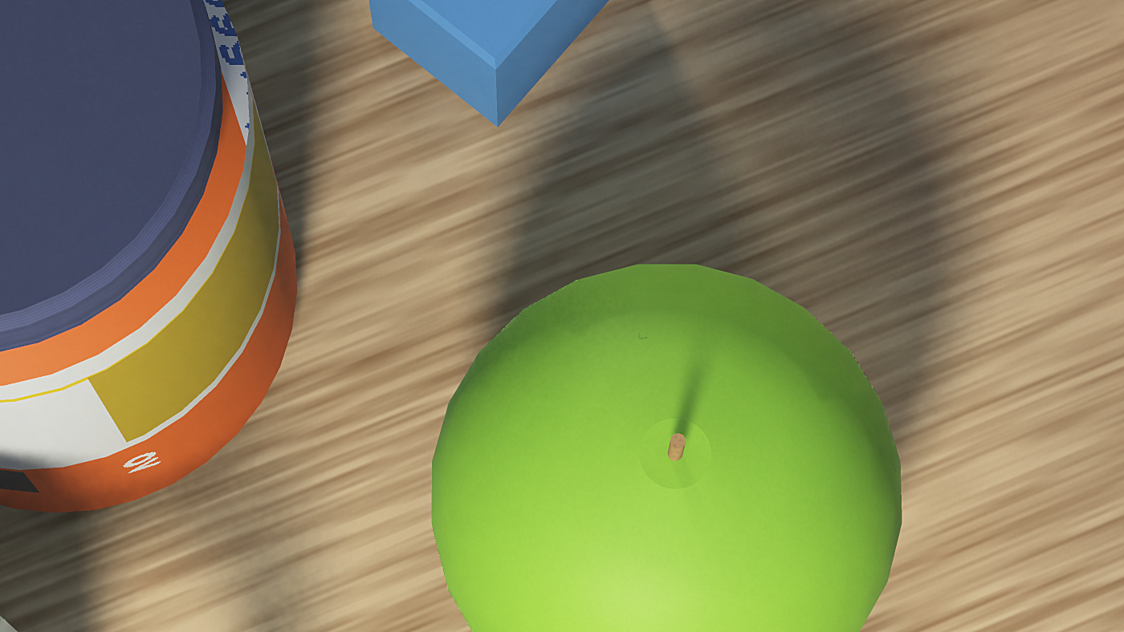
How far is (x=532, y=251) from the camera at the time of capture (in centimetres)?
60.4

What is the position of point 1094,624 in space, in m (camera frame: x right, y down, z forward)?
(0.100, 0.058, 0.587)

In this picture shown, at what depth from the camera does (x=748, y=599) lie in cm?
51.7

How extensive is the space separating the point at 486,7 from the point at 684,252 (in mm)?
65

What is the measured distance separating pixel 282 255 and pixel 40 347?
0.088 metres

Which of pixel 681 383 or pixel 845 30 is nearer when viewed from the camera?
pixel 681 383

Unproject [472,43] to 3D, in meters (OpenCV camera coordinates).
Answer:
(-0.016, -0.050, 0.575)

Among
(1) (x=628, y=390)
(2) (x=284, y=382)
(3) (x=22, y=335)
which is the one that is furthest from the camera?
(2) (x=284, y=382)

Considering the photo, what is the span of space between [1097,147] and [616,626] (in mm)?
157

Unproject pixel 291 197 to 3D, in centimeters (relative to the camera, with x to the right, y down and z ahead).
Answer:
(-5.3, -2.3, 60.6)

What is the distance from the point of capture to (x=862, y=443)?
530 mm

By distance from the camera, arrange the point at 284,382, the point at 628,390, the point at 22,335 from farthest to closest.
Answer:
1. the point at 284,382
2. the point at 628,390
3. the point at 22,335

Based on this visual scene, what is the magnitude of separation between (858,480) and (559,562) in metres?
0.053

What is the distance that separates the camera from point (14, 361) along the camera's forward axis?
481 mm

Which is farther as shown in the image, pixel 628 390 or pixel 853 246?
pixel 853 246

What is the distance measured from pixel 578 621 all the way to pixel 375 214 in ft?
0.384

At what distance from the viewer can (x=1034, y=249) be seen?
605mm

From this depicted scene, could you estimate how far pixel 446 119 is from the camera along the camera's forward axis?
2.002 feet

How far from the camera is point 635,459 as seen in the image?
0.516m

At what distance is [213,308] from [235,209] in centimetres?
2.4

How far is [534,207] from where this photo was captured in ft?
1.988

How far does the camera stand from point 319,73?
2.009 feet

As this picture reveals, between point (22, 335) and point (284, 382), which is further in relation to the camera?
point (284, 382)
